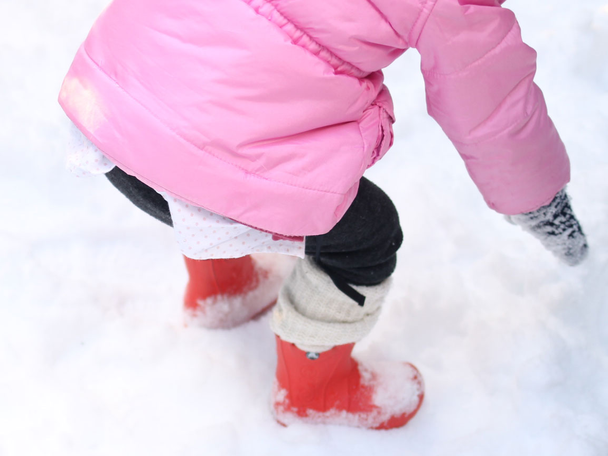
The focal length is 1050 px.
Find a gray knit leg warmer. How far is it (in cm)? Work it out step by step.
Location: (323, 309)
Edge pixels: (275, 308), (380, 310)
Size in pixels = √((380 − 275)² + (310 − 308)²) = 105 px
Actual size ≈ 11.2 cm
Distance = focal length × actual size / size in pixels = 1050 × 11.2 / 105 = 112.0 cm
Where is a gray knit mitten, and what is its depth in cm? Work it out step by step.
Location: (556, 229)
Edge pixels: (535, 210), (587, 256)
Size in pixels = √((587 − 535)² + (256 − 210)²) = 69 px
Actual size ≈ 7.5 cm
Distance = focal length × actual size / size in pixels = 1050 × 7.5 / 69 = 114.1 cm
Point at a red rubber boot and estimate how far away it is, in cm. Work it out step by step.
Location: (344, 388)
Edge pixels: (275, 380), (422, 399)
Size in pixels = √((422 − 275)² + (399 − 380)²) = 148 px
Actual size ≈ 17.2 cm
Distance = focal length × actual size / size in pixels = 1050 × 17.2 / 148 = 122.0 cm
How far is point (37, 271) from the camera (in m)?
1.349
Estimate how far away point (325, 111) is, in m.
0.923
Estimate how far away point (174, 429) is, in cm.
122.3
